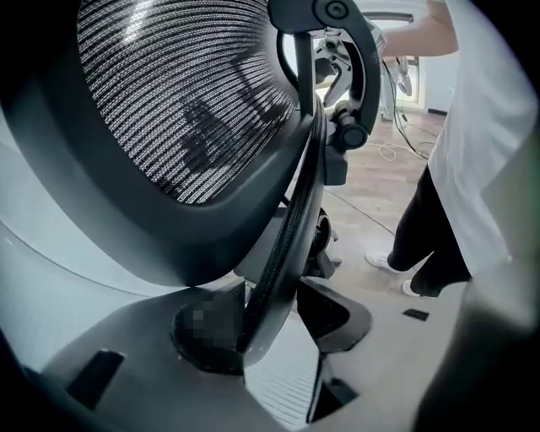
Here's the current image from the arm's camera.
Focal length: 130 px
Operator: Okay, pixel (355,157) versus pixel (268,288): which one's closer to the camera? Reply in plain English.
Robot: Between pixel (355,157) and pixel (268,288), the one more in the foreground is pixel (268,288).
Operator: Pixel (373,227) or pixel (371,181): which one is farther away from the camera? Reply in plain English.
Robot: In this photo, of pixel (373,227) and pixel (371,181), the more distant one is pixel (371,181).
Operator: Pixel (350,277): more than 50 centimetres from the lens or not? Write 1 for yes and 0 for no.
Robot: 1
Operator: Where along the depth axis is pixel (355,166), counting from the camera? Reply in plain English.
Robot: From where the picture was taken, pixel (355,166) is about 130.5 centimetres away.
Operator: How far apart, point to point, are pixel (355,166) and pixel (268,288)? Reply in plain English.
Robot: The 3D distance between pixel (355,166) and pixel (268,288) comes to 171.8 centimetres.
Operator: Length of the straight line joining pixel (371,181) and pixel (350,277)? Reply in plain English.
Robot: As the crow flies, pixel (371,181) to pixel (350,277) is 99.6 centimetres.
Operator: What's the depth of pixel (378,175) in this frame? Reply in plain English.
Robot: Pixel (378,175) appears at a camera distance of 111.3 centimetres.
